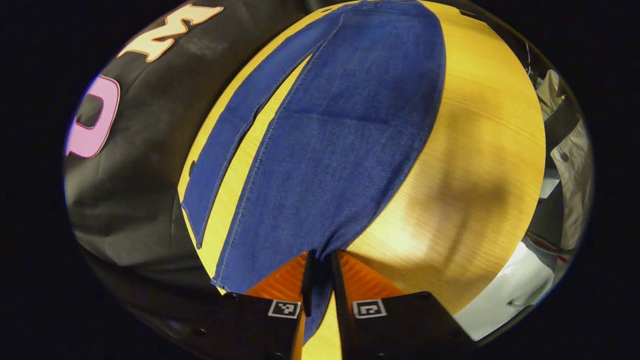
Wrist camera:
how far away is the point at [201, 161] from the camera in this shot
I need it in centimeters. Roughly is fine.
Around 37 cm.

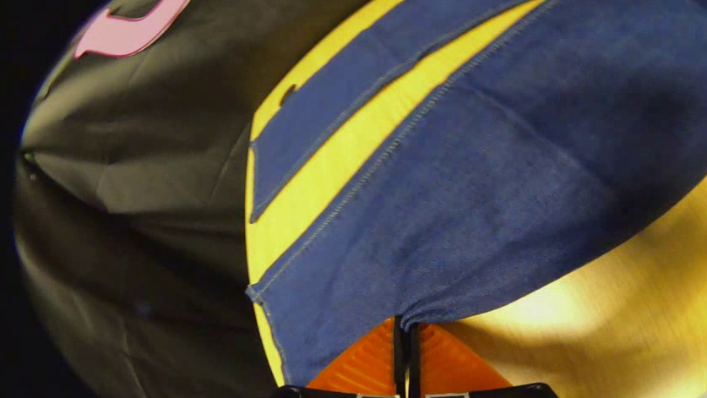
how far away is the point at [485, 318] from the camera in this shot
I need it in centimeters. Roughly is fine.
Around 12 cm.

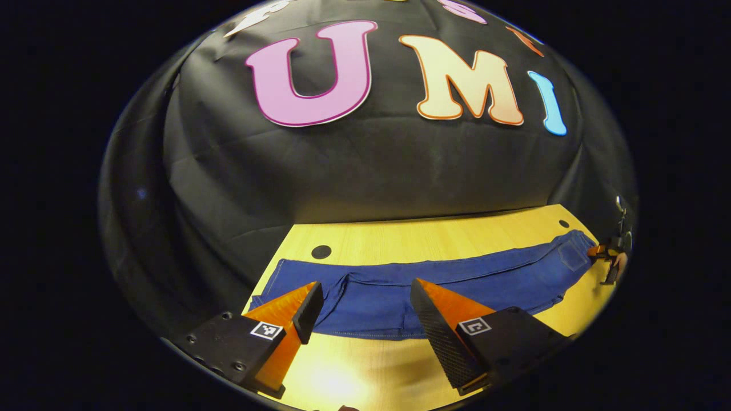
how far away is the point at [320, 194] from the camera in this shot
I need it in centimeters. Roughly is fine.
Around 34 cm.

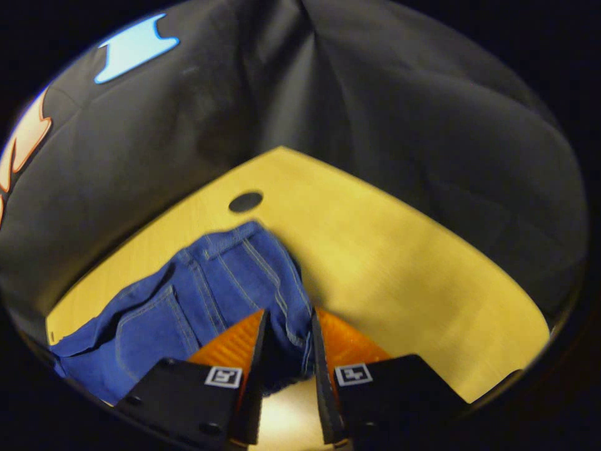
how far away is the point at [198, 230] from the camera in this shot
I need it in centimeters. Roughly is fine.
Around 28 cm.

